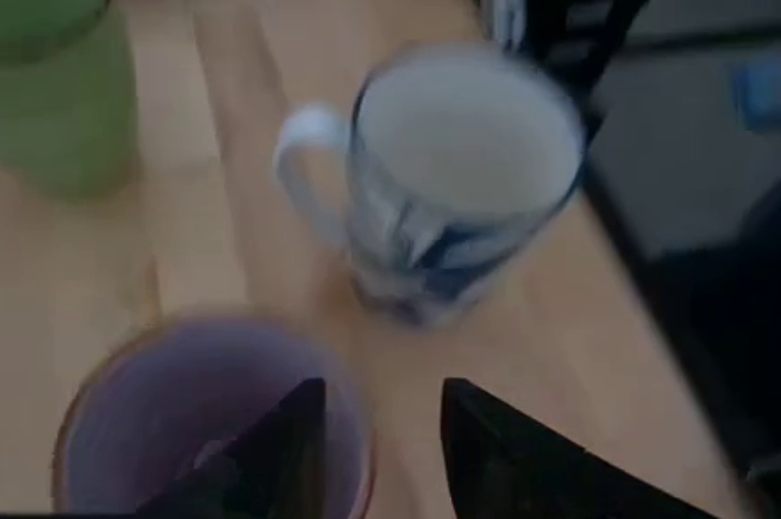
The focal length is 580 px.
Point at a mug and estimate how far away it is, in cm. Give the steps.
Position in the image: (463, 140)
Endpoints: (374, 72), (508, 258)
Apparent size = √((508 - 374)² + (258 - 72)²) = 229 px
Actual size ≈ 8.8 cm
Distance from the camera = focal length × actual size / apparent size = 580 × 8.8 / 229 = 22.3 cm
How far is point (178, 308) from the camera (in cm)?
29.2
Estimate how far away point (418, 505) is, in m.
0.259
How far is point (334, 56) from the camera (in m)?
0.386
